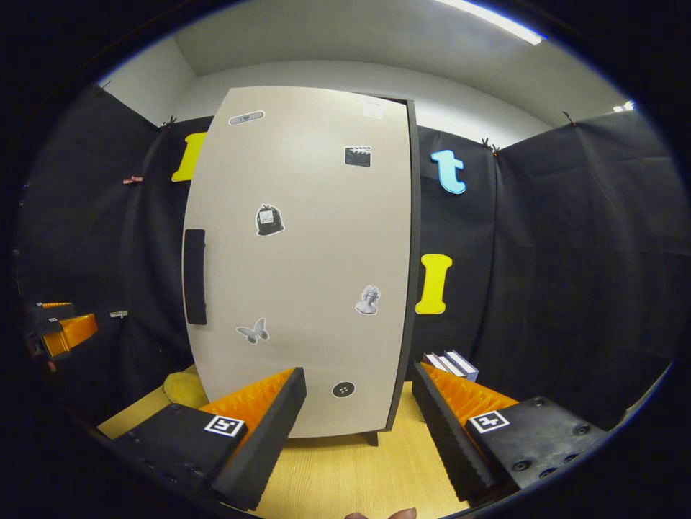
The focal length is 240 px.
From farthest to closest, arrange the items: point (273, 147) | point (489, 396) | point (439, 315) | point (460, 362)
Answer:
point (439, 315), point (460, 362), point (273, 147), point (489, 396)

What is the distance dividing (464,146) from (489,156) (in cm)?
17.6

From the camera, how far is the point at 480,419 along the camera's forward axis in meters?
0.061

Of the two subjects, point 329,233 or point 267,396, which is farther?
point 329,233

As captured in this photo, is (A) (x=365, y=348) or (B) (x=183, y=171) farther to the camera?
(B) (x=183, y=171)

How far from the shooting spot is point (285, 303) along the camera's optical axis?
294mm

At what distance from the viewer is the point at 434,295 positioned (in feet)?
3.220

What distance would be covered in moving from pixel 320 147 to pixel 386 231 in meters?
0.175

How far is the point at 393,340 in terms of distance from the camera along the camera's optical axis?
0.346 m

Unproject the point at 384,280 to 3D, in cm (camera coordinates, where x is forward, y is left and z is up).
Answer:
(34.0, -5.9, -3.6)

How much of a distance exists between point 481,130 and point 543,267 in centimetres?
113.1

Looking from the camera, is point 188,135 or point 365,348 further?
point 188,135

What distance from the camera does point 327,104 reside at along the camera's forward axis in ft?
1.000

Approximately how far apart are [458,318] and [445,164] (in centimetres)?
87.9

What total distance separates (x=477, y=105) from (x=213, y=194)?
1.932m

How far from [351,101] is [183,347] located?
0.964 meters

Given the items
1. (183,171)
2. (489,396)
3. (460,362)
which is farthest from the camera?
(183,171)

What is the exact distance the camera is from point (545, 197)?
0.711 meters

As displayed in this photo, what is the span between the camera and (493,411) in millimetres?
63

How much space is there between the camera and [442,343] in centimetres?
98.4

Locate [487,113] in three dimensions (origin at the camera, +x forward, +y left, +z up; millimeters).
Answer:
(1179, -1063, 1277)

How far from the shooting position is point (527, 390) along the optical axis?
60.8 centimetres

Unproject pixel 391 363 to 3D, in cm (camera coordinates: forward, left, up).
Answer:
(34.7, -7.6, -19.7)
